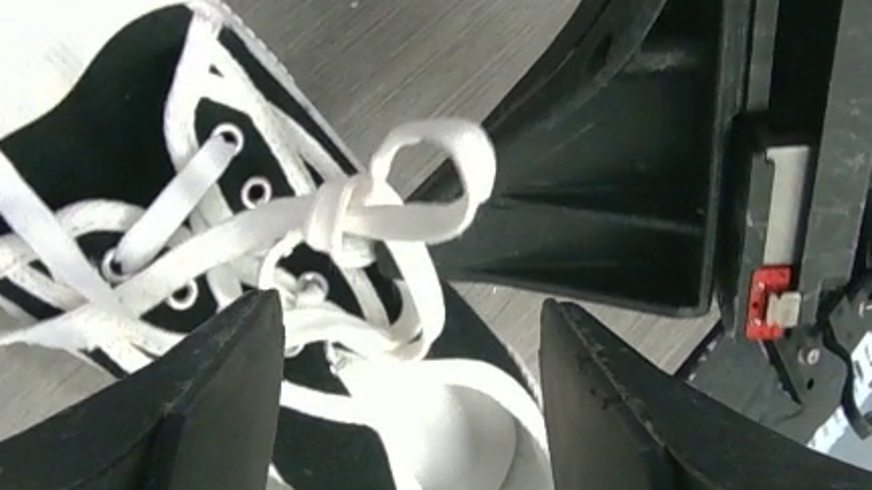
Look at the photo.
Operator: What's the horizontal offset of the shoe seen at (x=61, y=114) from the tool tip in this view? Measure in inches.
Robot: Left: 3.1in
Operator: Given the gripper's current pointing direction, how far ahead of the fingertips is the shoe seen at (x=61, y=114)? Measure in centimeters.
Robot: 6.2cm
